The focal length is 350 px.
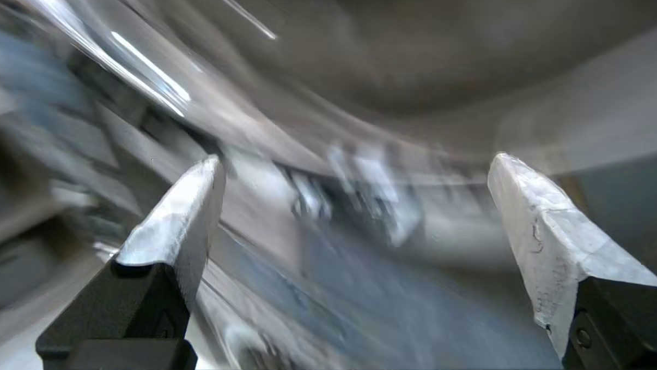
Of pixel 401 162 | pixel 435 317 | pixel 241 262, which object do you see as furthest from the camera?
pixel 241 262

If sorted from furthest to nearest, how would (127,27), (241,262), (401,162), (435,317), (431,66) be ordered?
(241,262) → (127,27) → (435,317) → (401,162) → (431,66)

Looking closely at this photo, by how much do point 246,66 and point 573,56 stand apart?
0.192 m

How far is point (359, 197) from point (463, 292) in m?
0.085

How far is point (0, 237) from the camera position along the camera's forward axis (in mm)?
1209

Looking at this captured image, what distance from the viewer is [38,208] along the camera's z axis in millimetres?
1240

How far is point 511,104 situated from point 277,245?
232 millimetres

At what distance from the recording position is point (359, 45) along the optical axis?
0.193 metres

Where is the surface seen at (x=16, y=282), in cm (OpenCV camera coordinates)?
(-115.3, 35.9, 129.9)

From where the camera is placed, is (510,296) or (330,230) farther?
(330,230)

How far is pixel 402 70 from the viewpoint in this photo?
0.185 m

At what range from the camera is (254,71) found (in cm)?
24.5

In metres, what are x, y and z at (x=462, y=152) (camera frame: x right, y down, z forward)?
(0.068, -0.017, 0.180)

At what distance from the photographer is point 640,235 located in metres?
0.144

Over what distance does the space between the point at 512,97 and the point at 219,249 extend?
38.1 centimetres

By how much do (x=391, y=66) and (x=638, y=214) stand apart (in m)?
0.128

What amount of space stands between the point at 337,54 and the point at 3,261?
1.601 metres

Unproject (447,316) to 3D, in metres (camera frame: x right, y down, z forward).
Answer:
(0.079, 0.087, 0.236)

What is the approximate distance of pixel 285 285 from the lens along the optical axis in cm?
37.8

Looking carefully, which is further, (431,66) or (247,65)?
(247,65)

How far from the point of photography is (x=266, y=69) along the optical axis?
239 mm

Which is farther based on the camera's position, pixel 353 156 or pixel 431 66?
pixel 353 156

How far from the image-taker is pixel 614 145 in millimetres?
141
